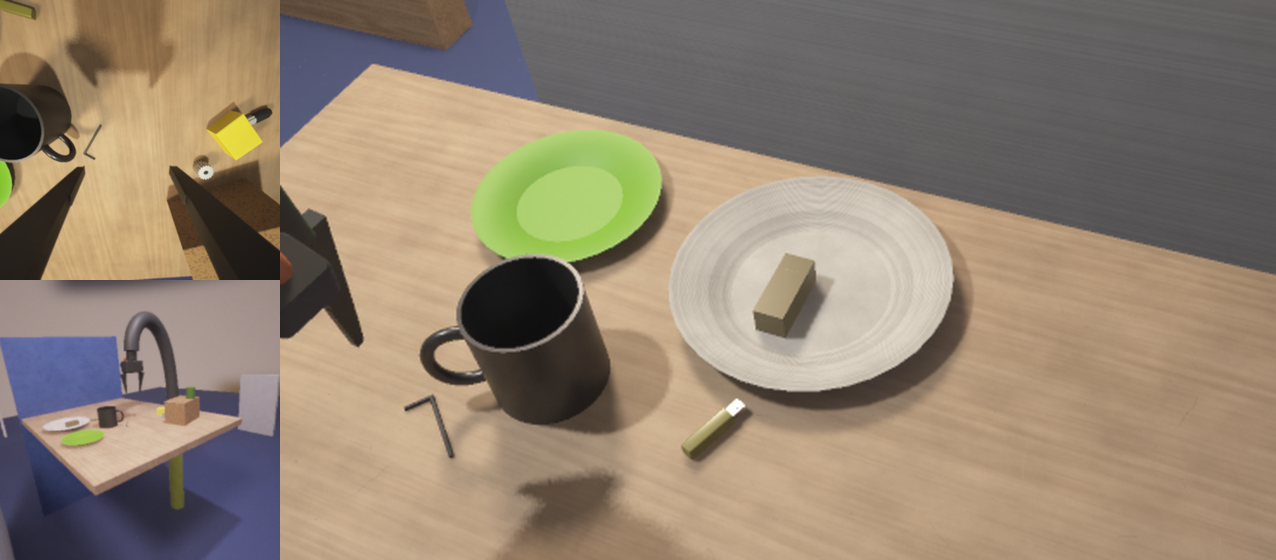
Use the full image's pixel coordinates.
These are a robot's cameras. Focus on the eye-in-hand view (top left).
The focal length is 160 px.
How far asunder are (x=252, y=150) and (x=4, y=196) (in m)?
0.442

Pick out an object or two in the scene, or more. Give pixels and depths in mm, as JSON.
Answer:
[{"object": "block", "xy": [234, 134], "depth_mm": 240}, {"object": "hex key", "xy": [91, 142], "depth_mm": 259}, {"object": "gear", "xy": [203, 169], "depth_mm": 264}, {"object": "mug", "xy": [17, 121], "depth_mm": 233}, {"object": "box", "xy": [249, 211], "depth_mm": 238}, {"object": "plug", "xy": [259, 115], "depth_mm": 253}]

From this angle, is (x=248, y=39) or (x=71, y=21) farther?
(x=248, y=39)

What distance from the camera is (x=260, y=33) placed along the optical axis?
0.757ft

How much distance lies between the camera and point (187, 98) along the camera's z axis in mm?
251

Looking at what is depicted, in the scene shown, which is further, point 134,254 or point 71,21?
point 134,254

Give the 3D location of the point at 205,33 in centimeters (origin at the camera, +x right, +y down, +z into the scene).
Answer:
(8.7, -14.5, 22.5)

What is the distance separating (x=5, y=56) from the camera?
21.4 cm

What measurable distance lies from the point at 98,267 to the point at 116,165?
0.264 metres

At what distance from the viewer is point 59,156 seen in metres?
0.191

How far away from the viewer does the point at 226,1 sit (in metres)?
0.216

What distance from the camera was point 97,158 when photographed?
0.892 feet

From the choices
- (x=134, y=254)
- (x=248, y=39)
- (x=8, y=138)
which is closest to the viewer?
(x=8, y=138)

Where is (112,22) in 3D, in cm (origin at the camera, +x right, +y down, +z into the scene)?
(-3.8, -15.9, 21.2)

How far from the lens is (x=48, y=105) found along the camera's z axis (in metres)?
0.183

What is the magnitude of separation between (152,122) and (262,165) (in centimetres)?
21.1

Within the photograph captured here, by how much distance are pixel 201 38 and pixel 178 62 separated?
4.1 cm

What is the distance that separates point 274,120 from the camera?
0.271 metres
